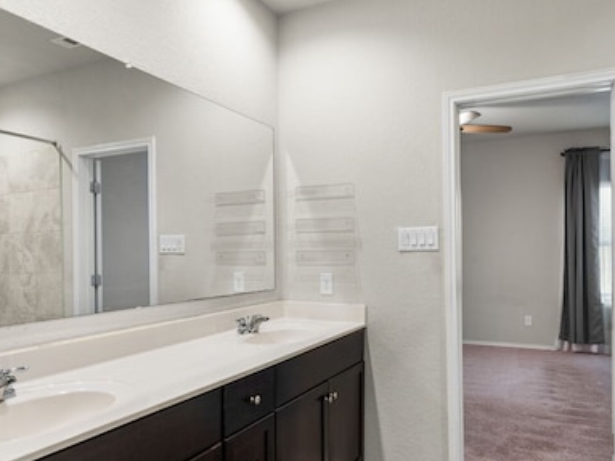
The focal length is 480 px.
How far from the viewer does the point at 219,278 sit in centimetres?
233

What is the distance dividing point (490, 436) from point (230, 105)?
8.23ft

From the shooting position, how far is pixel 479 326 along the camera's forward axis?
5677mm

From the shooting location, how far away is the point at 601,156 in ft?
16.6

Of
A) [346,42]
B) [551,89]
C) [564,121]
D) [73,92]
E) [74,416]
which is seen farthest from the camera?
[564,121]

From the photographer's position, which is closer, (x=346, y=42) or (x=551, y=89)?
(x=551, y=89)

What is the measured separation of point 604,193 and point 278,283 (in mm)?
4265

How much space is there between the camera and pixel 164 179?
2.08m

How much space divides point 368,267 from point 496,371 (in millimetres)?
2684

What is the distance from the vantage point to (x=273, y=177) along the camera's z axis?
273cm

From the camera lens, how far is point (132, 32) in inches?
75.3

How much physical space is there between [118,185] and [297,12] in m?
1.53

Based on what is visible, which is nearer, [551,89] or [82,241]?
[82,241]

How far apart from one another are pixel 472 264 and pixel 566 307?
3.71 feet

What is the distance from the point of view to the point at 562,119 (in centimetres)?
476

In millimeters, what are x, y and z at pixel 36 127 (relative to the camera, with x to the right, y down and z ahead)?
(-866, -327, 1617)

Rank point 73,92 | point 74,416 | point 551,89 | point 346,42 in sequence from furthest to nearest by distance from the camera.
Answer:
point 346,42 → point 551,89 → point 73,92 → point 74,416

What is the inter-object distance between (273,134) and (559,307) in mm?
4206

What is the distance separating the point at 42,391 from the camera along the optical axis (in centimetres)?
139

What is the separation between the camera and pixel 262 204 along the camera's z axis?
8.66ft

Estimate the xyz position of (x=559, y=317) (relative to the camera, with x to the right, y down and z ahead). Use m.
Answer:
(2.88, 0.99, 5.24)

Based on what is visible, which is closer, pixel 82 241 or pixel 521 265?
pixel 82 241

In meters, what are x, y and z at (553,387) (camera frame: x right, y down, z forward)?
(2.08, 1.33, 3.85)
